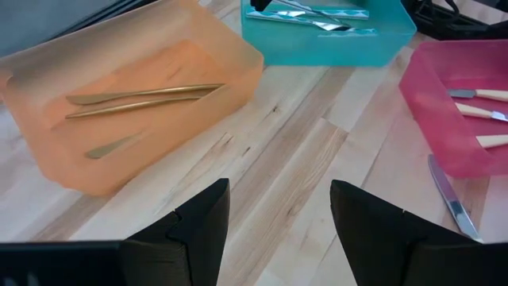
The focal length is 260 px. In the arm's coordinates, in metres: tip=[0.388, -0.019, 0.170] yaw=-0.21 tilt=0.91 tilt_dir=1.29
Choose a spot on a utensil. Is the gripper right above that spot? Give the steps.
Utensil: pixel (459, 214)
Going straight down, the gripper lands at: (251, 256)
Offset right in the picture ≈ 0.236 m
Offset up in the picture ≈ 0.047 m
Picture right, in the arm's axes = (cos(yaw), sin(yaw)) = (cos(-0.21), sin(-0.21)) = (0.978, -0.208)
Picture up, in the arm's axes = (-sin(yaw), cos(yaw)) = (0.208, 0.978)
Move = offset right × picture right + offset up × picture up = 0.236 × (0.978, -0.208) + 0.047 × (0.208, 0.978) = (0.241, -0.003) m
Goal = tip + move = (0.388, -0.019) + (0.241, -0.003) = (0.629, -0.022) m
Length of the move = √(0.241² + (-0.003)²) = 0.241 m
Lined up (within 0.02 m)? 0.241 ≥ 0.02, so no
